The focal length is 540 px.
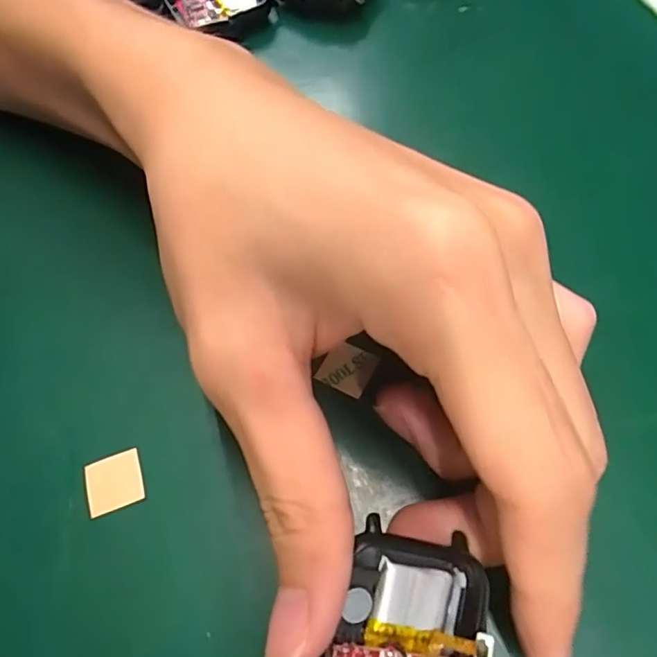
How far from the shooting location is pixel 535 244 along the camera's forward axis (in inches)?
4.37

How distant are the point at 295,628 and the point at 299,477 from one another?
2.9 cm

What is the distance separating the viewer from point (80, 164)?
20.5 centimetres

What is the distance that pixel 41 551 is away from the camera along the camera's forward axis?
0.478ft

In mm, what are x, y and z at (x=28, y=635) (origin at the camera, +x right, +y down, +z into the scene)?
(-76, 78, 136)

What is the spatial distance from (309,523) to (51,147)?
186 millimetres

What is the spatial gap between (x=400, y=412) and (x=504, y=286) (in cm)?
5.6

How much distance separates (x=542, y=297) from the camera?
0.115 meters

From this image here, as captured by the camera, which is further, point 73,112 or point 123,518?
point 73,112

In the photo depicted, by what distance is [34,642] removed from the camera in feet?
0.444

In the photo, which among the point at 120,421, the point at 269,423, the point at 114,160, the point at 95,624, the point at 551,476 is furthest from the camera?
the point at 114,160

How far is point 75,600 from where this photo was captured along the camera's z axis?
0.458 feet

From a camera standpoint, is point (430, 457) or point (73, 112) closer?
point (430, 457)

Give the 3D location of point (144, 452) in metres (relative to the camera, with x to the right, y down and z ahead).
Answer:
(-0.053, 0.036, 0.156)

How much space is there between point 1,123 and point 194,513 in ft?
0.606

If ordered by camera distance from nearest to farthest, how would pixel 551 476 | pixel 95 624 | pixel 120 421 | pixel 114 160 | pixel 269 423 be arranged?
pixel 551 476, pixel 269 423, pixel 95 624, pixel 120 421, pixel 114 160

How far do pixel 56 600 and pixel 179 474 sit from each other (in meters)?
0.043

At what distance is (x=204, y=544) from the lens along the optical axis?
0.468ft

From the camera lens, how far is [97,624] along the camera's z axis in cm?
13.7

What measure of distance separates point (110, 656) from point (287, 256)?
0.110m

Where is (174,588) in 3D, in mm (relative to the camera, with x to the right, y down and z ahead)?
(-40, 67, 139)

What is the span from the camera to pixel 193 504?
14.7cm

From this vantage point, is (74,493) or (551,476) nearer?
(551,476)
